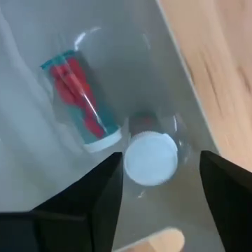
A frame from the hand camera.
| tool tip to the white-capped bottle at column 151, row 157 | 0.008 m |
